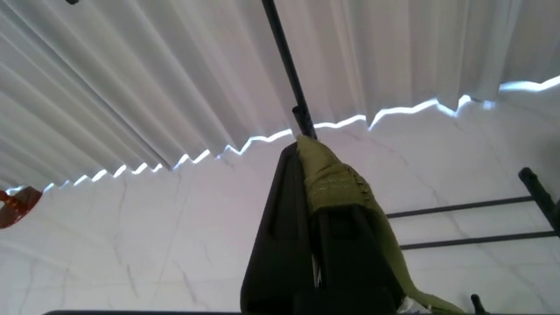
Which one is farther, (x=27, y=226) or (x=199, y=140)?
(x=27, y=226)

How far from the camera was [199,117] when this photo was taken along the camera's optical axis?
1.68 m

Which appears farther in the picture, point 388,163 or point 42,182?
point 42,182

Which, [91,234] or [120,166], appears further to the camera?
[120,166]

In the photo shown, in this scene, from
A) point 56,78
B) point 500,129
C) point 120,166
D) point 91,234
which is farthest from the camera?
point 120,166

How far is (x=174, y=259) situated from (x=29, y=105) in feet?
4.08

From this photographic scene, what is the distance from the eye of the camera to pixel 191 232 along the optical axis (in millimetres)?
1558

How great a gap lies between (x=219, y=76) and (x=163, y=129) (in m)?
0.53

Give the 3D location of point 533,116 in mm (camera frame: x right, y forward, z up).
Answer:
(1180, 1301, 195)

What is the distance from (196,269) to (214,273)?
4.54 inches

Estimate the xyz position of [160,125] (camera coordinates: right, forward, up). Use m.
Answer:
(-0.725, 1.702, 0.201)

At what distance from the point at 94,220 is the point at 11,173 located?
0.97 m

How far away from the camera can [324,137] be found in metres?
1.63

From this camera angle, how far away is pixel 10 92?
60.96 inches

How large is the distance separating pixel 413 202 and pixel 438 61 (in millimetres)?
687

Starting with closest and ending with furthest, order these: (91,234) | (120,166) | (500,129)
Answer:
(500,129) < (91,234) < (120,166)

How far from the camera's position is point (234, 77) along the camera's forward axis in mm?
1476

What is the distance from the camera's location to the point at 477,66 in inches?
51.66

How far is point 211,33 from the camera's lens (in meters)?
1.30

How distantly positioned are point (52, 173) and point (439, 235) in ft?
8.68

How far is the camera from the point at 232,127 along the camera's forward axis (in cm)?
173.1

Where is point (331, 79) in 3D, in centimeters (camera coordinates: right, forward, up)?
(26.5, 145.3, 41.1)

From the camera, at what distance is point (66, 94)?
1543 mm
